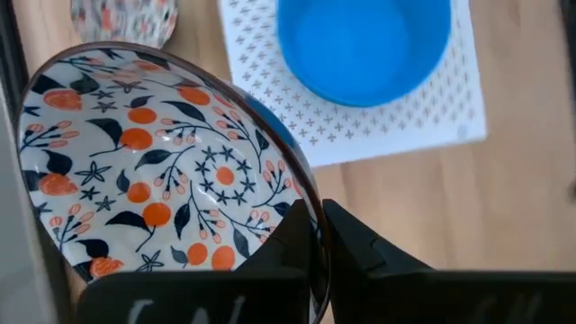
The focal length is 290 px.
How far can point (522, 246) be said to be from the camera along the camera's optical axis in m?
0.409

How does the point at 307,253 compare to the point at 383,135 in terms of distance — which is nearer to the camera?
the point at 307,253

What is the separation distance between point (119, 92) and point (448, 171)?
40.6 cm

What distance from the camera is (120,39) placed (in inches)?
14.56

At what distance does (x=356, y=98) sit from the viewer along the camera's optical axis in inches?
9.00

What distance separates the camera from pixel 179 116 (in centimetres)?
13.2

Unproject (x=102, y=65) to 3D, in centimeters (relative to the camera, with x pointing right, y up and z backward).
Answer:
(-7.1, 3.8, -11.0)

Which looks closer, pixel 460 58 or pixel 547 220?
pixel 460 58

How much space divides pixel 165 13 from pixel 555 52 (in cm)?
53.2

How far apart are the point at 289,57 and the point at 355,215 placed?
0.845 ft

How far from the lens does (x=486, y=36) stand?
1.305 ft

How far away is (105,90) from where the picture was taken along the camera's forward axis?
0.405 feet

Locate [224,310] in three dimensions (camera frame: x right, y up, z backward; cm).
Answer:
(-0.8, -1.8, -3.6)

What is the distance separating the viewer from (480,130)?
0.262m

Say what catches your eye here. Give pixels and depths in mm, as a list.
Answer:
- white floral mini bowl [154, 171]: 148 mm

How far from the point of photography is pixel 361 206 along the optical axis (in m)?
0.399

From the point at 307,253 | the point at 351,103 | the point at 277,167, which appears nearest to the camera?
the point at 307,253

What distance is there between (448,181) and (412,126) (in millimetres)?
187
